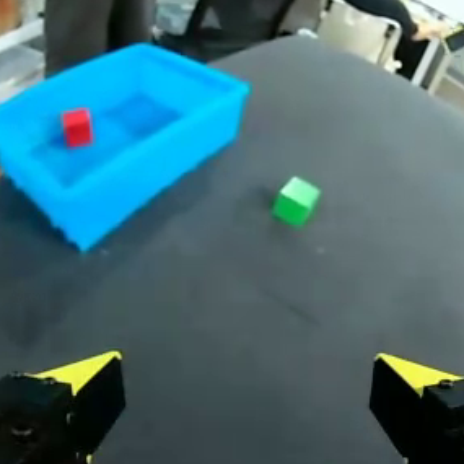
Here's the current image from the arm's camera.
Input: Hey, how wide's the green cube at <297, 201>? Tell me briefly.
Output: Roughly 35 mm.
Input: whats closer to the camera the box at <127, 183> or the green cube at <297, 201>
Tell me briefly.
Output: The box is nearer.
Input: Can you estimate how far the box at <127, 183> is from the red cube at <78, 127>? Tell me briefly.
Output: Approximately 119 mm.
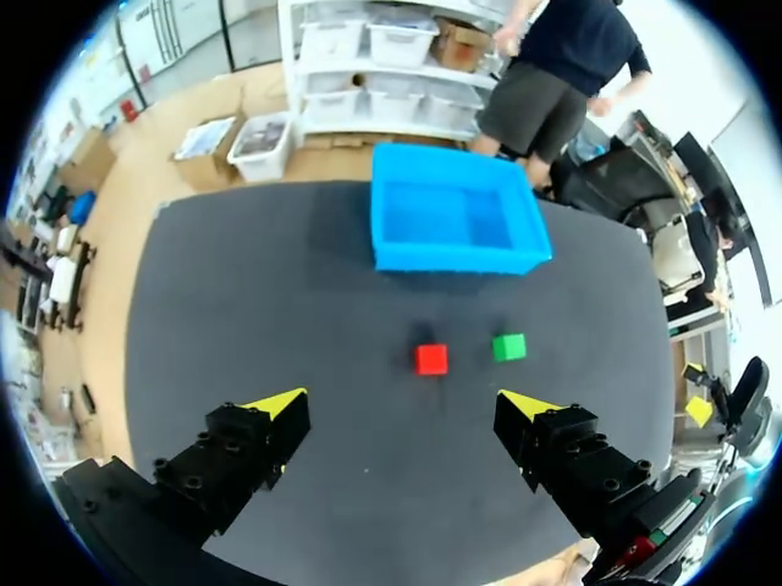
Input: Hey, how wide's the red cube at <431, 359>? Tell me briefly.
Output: Roughly 38 mm.
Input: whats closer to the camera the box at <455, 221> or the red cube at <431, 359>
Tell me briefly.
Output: The red cube is nearer.
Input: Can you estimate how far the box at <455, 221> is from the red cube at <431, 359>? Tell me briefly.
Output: Approximately 207 mm.
